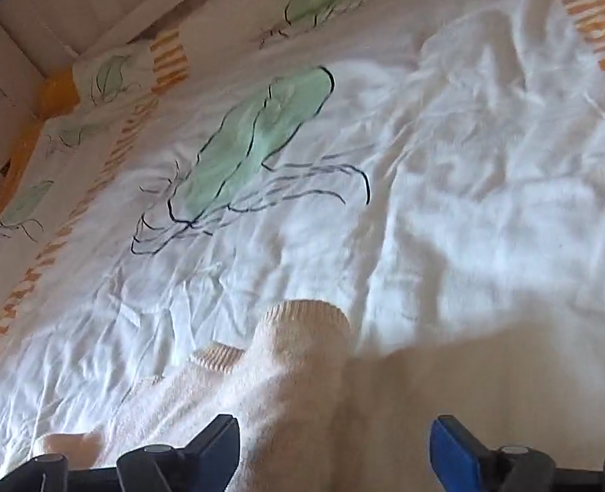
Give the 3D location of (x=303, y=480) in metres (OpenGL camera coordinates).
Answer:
(0.000, -0.075, -0.148)

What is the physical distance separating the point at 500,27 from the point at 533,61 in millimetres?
97

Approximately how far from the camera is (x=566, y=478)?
0.077 meters

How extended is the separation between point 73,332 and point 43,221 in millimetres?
490

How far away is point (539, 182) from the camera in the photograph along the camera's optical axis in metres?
0.238

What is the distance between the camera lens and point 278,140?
47.8cm

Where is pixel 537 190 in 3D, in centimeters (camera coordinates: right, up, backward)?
(11.9, 3.1, -23.5)

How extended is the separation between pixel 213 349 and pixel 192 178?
400 millimetres

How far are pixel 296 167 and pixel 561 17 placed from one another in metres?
0.277

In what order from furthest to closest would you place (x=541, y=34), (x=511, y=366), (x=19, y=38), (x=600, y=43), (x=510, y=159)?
(x=19, y=38) > (x=541, y=34) > (x=600, y=43) > (x=510, y=159) > (x=511, y=366)

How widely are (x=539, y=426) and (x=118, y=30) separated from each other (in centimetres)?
137.3

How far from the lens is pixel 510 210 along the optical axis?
235mm

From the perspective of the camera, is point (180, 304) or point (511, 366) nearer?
point (511, 366)

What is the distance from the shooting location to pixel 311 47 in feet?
2.257

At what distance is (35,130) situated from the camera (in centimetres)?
115.6

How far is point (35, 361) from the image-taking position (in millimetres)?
474

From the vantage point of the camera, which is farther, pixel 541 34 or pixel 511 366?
pixel 541 34

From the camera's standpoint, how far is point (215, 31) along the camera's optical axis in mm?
1036

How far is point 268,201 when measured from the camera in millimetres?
400

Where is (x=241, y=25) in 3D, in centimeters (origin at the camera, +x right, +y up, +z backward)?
(-13.6, 48.4, -101.3)

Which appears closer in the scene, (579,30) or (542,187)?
(542,187)

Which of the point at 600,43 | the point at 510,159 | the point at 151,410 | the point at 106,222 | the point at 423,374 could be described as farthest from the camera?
the point at 106,222

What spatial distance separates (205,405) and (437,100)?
279mm
